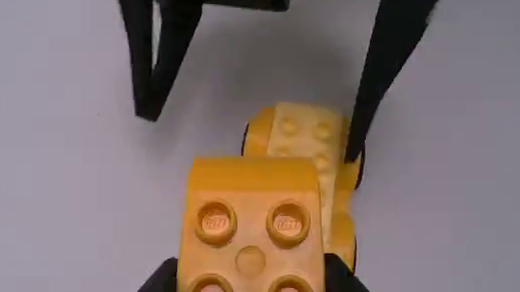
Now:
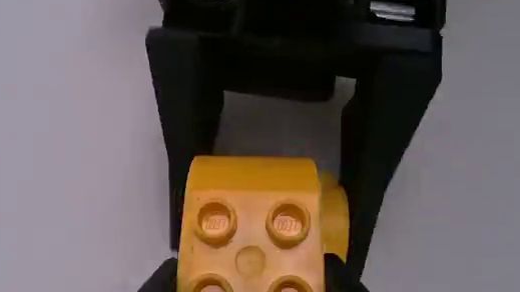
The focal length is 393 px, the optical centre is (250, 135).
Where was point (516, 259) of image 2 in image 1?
[507, 204]
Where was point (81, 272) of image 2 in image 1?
[163, 215]
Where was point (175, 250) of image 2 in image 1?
hidden
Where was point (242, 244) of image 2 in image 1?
moved
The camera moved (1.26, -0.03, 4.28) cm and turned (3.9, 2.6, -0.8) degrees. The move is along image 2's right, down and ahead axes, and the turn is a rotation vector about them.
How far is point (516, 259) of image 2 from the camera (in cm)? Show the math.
Same point in image 1: (507, 204)
Lens distortion: small
With the camera's turn undone = (507, 204) rotated by (-3.9, -2.6, 0.8) degrees = (485, 233)
Parallax in x = 485 - 516 = -31 px
Pixels from centre = 485 - 250 = 235 px
Depth = (focal length × move right - pixels from centre × move ahead) / parallax = (393 × 1.26 - 235 × 4.28) / (-31) = (495.18 - 1005.8) / (-31) = -510.62 / (-31) = 16.5 cm
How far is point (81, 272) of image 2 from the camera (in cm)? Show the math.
Same point in image 1: (163, 215)
Lens distortion: small
With the camera's turn undone = (163, 215) rotated by (-3.9, -2.6, 0.8) degrees = (141, 243)
Parallax in x = 141 - 81 = 60 px
Pixels from centre = 141 - 250 = -109 px
Depth = (focal length × move right - pixels from centre × move ahead) / parallax = (393 × 1.26 - (-109) × 4.28) / 60 = (495.18 - (-466.52)) / 60 = 961.7 / 60 = 16.0 cm
